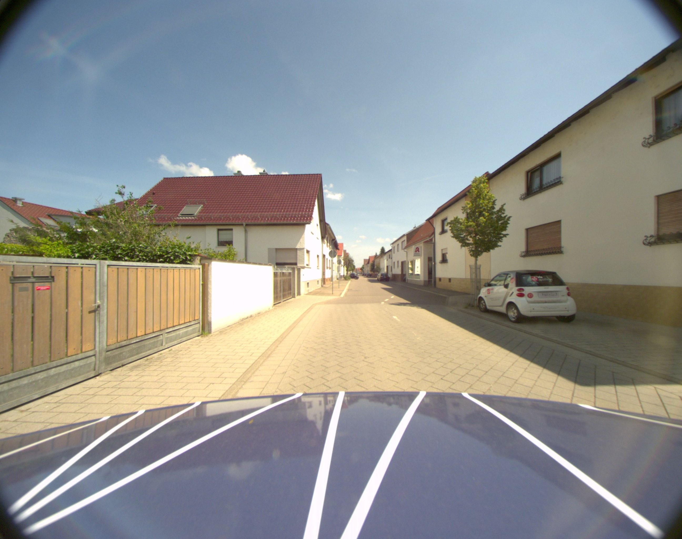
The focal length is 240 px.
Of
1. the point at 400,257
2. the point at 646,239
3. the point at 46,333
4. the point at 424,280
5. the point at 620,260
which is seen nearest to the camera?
the point at 46,333

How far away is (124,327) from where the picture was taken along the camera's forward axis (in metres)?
3.85

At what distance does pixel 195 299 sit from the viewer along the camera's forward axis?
548 cm

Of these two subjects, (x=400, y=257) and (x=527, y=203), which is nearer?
(x=527, y=203)

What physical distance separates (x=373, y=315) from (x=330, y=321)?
1.70 m

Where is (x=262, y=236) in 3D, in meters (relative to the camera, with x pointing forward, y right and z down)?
(16.61, -5.53, -2.44)

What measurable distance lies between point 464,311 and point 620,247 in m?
4.91

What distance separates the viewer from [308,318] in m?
8.84

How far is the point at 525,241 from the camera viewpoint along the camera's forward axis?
37.7ft

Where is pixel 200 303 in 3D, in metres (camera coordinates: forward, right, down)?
(5.61, -3.33, 0.73)

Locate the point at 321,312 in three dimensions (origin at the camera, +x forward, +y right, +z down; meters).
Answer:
(9.76, -0.83, 1.65)

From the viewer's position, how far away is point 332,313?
31.9ft

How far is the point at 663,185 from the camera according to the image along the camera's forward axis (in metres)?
6.38

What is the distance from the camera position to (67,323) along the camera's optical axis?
3.09m

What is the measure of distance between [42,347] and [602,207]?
44.5 ft

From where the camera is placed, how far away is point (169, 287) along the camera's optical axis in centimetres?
476

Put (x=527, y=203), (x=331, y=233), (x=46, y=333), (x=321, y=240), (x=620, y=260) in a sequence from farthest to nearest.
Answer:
(x=331, y=233)
(x=321, y=240)
(x=527, y=203)
(x=620, y=260)
(x=46, y=333)

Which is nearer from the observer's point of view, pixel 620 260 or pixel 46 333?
pixel 46 333

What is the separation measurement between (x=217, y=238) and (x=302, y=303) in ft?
29.4

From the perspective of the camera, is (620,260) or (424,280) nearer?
(620,260)

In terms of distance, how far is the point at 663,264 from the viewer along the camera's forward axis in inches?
251

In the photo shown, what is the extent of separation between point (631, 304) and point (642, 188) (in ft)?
11.1

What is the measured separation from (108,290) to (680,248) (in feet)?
40.4
